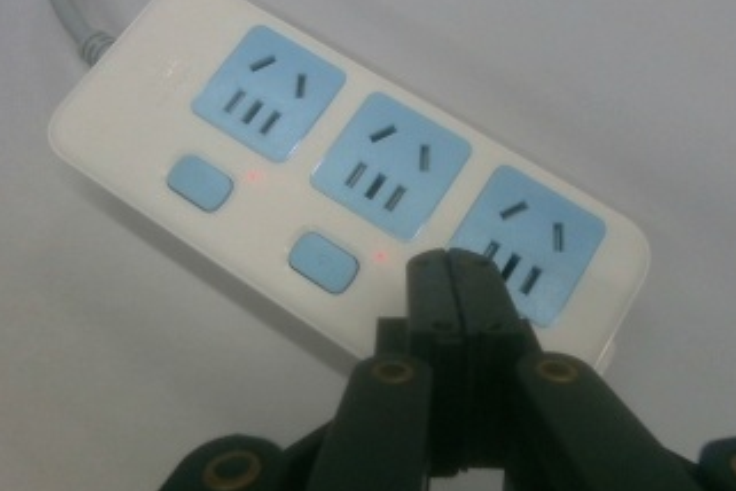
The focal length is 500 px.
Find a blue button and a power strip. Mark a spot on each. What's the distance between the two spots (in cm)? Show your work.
Blue button: at (319, 260), depth ≈ 13.2 cm
Power strip: at (283, 159), depth ≈ 13.8 cm
Gap across the image ≈ 3.0 cm
Depth gap = 13.8 - 13.2 = 0.6 cm
Total distance = √(gap across the image² + depth gap²) = √(3.0² + 0.6²) = 3.1 cm
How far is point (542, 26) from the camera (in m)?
0.18
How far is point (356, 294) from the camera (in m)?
0.13
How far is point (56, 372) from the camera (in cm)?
15.4
